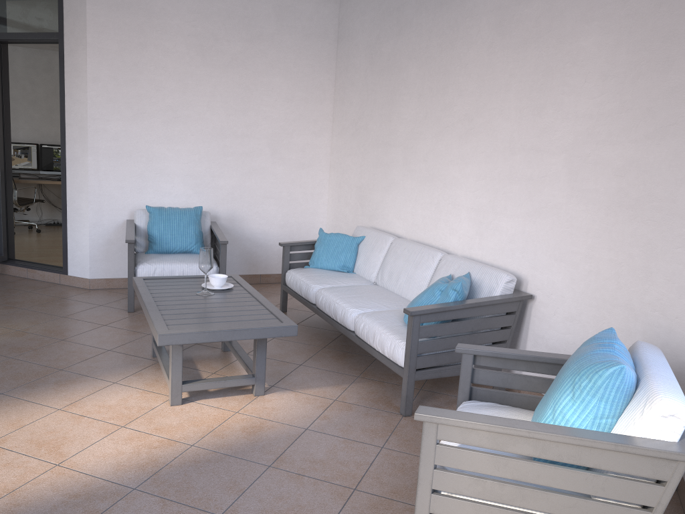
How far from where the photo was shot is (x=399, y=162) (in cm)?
482

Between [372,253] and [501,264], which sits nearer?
[501,264]

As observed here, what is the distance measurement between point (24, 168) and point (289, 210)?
539cm

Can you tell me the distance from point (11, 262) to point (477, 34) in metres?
4.70

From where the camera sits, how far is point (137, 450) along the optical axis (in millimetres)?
2678

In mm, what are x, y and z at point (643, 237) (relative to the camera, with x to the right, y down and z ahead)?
(1406, -92, 2774)

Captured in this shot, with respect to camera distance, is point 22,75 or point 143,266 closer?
point 143,266

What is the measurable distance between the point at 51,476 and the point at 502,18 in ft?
11.3

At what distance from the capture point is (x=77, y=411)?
3.02 metres

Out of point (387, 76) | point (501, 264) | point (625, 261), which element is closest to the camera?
point (625, 261)

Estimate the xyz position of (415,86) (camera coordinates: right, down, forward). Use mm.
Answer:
(565, -1313, 4575)

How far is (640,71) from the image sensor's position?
9.10 ft

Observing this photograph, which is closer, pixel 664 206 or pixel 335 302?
pixel 664 206

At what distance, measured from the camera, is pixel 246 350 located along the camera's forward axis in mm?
4074

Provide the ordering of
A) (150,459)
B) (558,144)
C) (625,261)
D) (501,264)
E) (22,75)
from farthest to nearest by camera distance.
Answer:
(22,75), (501,264), (558,144), (625,261), (150,459)

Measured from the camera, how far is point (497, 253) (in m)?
3.73

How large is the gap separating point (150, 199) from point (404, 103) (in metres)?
2.47

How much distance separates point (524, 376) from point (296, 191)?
3.92 m

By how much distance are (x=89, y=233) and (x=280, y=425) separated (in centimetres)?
319

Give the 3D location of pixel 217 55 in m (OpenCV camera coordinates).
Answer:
(-1.15, -1.85, 5.46)

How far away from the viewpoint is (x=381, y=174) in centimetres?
510

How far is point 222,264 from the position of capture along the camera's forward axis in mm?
4939

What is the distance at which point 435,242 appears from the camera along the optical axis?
171 inches
